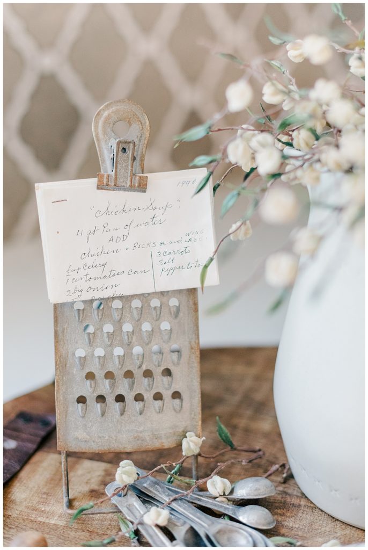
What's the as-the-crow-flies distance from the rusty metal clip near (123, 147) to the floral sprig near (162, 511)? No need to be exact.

0.25 m

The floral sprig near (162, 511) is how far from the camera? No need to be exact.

0.53 m

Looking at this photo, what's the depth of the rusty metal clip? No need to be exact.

0.56 m

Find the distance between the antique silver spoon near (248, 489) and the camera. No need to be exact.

0.57 m

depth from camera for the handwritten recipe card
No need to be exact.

0.57 m

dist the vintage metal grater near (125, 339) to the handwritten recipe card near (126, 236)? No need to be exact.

0.08 m

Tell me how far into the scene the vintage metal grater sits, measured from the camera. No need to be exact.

0.59 m

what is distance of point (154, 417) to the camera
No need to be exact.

0.59 m

